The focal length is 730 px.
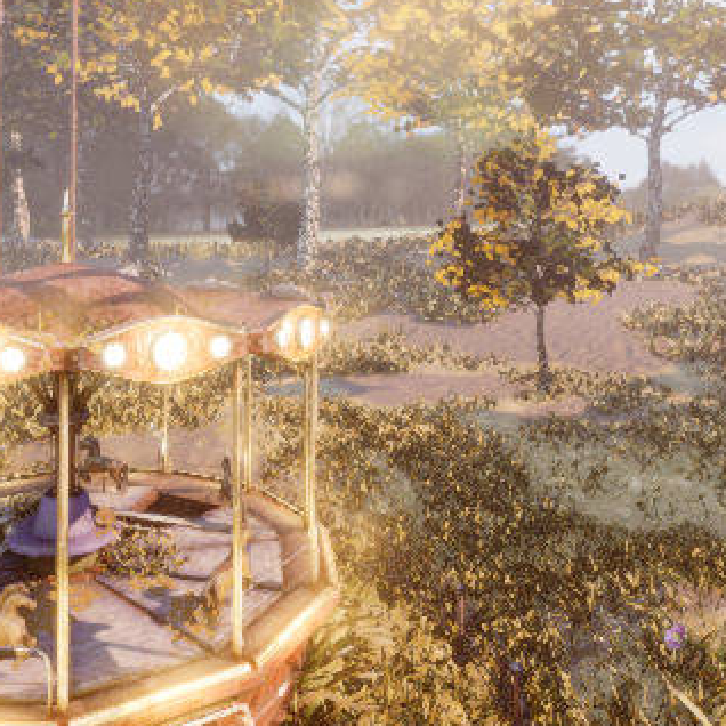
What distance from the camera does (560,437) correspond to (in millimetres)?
18639

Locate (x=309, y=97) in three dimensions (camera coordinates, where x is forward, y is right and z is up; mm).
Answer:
(45097, -3477, 17253)

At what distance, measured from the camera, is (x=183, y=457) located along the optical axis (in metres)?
17.5

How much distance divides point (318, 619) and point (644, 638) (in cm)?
500

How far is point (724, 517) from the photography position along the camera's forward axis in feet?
51.6

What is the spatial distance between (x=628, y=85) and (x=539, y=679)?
36783 millimetres

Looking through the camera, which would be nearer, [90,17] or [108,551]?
[108,551]

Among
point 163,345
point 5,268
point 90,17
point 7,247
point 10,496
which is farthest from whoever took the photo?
point 7,247

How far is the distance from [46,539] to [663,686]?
825 centimetres

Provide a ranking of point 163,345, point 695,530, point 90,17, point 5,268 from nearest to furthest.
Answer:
point 163,345
point 695,530
point 90,17
point 5,268

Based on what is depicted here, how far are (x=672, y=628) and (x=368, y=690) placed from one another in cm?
406

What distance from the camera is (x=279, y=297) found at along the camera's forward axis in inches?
494

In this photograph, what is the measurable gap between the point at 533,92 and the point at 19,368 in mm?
36327

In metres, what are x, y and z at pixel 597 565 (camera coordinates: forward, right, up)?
(13.64, 3.73, -3.16)

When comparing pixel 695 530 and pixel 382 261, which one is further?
pixel 382 261

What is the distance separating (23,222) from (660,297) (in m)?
56.3

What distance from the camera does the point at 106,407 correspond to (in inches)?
784

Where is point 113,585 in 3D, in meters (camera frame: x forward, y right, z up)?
(10.33, -3.47, -2.96)

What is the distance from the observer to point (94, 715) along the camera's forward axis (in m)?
7.47

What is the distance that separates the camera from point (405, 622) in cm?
1341

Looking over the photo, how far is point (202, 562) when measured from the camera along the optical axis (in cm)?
1121

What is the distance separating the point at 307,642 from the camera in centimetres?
1128

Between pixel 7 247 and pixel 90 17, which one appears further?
pixel 7 247
